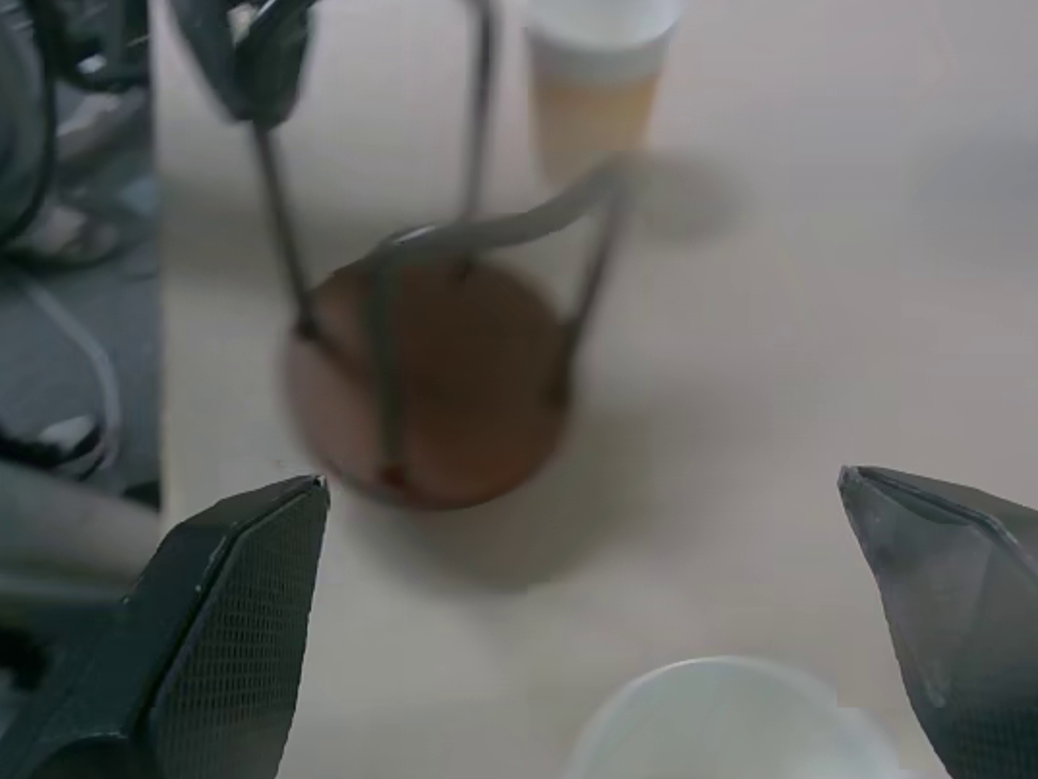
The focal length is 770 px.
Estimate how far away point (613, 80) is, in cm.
34.5
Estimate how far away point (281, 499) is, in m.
0.087
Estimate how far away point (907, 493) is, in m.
0.088
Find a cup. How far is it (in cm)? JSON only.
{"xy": [598, 24], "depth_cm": 35.4}
